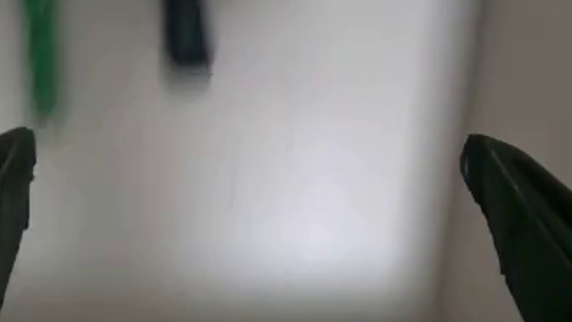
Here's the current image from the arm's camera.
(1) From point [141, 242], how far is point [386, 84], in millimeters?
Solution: 147 mm
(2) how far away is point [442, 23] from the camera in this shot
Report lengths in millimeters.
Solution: 293 mm
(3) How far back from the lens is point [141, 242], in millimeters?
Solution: 274 mm
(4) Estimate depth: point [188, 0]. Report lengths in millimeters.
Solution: 257 mm
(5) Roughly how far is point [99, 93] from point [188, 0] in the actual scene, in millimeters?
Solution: 60 mm
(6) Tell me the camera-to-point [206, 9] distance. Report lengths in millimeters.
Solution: 265 mm
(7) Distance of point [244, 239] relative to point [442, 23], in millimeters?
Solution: 145 mm
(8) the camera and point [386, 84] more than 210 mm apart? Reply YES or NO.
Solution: YES
